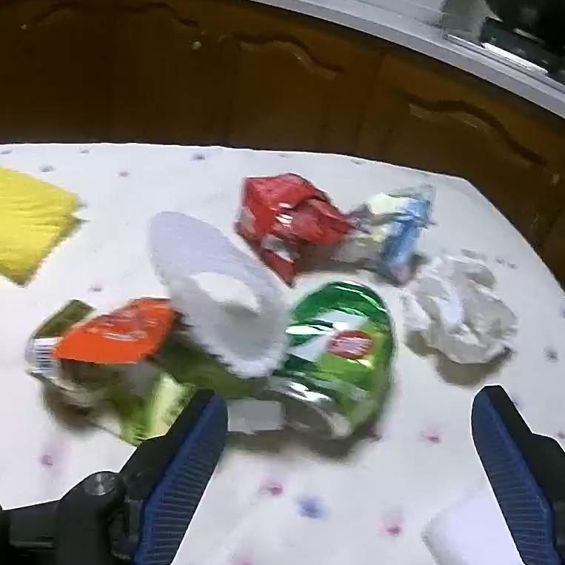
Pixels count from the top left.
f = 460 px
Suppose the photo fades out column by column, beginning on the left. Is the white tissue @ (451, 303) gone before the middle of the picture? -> No
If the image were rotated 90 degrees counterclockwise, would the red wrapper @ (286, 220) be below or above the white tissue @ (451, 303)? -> Below
